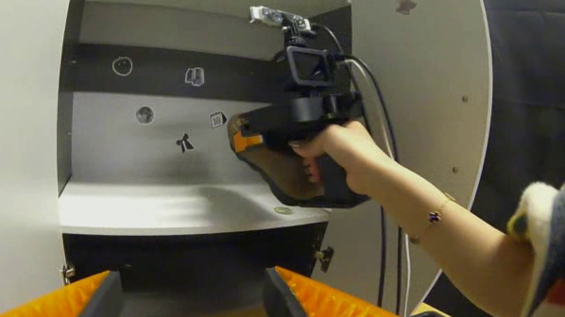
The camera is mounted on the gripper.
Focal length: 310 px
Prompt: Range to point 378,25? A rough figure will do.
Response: 46 centimetres

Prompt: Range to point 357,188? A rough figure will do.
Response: 31 centimetres

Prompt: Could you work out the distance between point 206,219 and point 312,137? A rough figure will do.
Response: 24 centimetres

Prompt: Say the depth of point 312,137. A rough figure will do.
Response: 34 centimetres

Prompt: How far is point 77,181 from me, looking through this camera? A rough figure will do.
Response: 52 centimetres

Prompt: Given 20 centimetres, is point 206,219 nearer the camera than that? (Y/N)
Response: N

